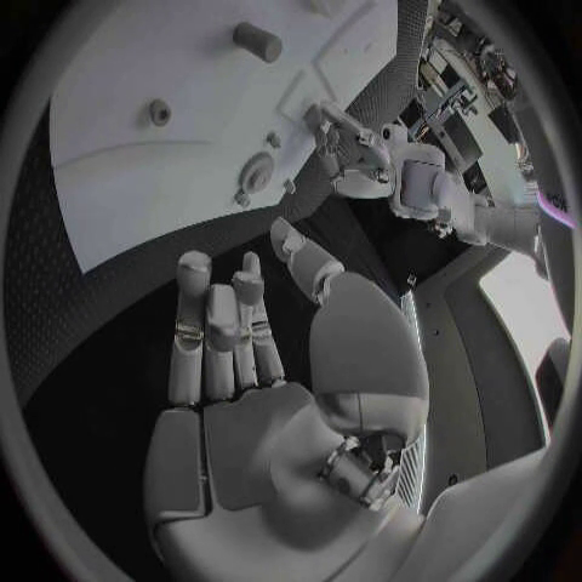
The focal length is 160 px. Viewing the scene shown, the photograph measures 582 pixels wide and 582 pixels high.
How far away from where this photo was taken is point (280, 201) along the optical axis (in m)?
0.40

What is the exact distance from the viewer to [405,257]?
2.27m

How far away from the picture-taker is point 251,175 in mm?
207

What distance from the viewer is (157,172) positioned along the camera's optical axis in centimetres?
10.6

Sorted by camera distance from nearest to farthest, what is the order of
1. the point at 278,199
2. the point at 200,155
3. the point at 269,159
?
the point at 200,155
the point at 269,159
the point at 278,199

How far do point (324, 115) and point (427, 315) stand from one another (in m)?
2.88

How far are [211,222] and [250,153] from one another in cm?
11.3

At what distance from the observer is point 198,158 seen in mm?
133

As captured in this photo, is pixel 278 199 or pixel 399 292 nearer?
pixel 278 199

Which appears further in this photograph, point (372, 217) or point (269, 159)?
point (372, 217)

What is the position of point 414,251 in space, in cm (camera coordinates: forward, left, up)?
(215.3, -206.7, 51.1)

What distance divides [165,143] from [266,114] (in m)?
0.12

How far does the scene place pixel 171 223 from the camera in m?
0.17

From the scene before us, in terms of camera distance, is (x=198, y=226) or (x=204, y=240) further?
(x=204, y=240)

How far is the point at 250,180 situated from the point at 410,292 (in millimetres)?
3151

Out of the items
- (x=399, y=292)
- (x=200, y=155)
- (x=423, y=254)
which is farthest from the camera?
(x=399, y=292)

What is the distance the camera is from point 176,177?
129mm

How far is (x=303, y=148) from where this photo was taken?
0.865 ft

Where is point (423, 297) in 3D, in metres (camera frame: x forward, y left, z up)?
(2.152, -2.275, -0.090)

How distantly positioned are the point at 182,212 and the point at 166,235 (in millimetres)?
38

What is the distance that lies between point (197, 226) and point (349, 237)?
205.5 cm

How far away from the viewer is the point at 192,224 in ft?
0.69

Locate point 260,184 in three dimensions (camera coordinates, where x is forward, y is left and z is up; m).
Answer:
(0.227, 0.040, 0.129)
